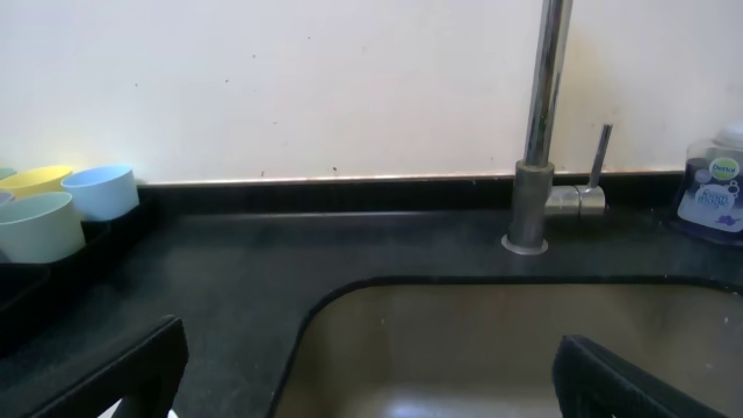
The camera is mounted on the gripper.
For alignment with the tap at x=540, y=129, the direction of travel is right.
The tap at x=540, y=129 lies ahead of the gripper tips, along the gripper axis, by 28.1 cm.
